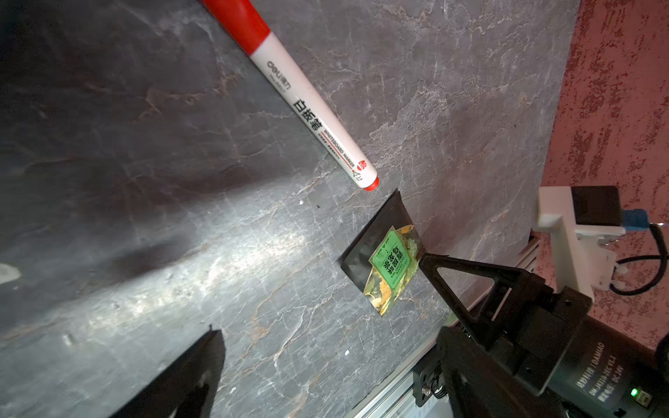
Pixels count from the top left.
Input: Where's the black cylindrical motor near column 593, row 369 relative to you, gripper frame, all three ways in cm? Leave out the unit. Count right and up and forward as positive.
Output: (+15.9, -5.8, +2.3)
